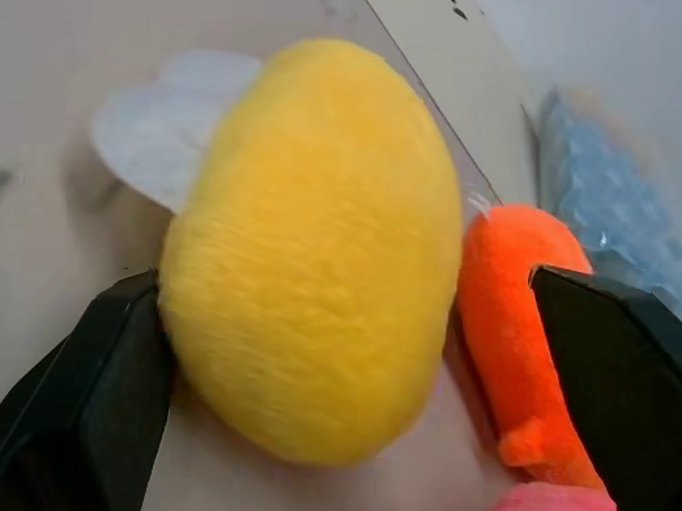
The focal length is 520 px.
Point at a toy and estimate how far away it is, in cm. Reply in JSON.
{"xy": [310, 250], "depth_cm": 8.2}
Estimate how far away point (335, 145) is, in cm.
9.0
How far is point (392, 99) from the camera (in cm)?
10.7
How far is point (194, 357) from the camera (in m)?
0.081
